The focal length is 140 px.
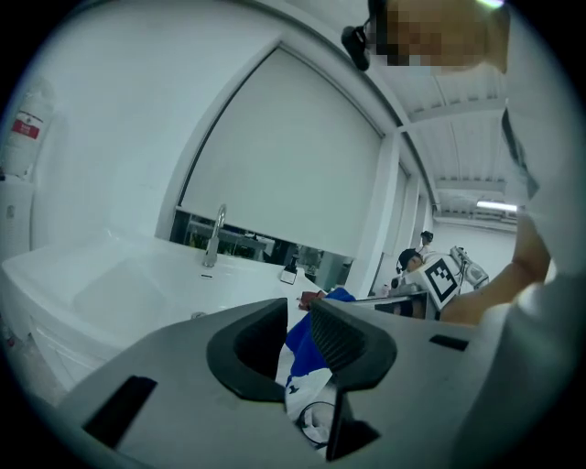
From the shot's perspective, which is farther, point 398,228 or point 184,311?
point 398,228

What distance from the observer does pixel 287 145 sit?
2.877 feet

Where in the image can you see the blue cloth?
(298, 345)

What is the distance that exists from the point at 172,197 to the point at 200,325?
2.494ft

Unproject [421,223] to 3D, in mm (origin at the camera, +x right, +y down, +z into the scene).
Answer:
(2714, -210, 2331)

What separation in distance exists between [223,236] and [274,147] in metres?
0.834

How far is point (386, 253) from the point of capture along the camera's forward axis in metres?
1.828

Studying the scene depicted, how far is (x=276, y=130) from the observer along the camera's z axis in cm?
81.9

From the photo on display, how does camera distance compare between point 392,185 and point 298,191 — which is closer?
point 298,191

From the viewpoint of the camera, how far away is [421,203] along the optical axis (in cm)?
240.1

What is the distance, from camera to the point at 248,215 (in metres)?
0.817

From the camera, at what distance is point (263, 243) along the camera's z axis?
123.6 cm

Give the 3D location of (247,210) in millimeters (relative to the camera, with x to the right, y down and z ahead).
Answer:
(-284, -144, 810)

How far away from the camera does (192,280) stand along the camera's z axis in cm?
40.6

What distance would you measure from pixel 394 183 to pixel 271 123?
148.5 cm

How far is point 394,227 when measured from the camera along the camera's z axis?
1880mm

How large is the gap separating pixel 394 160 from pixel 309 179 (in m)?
1.297
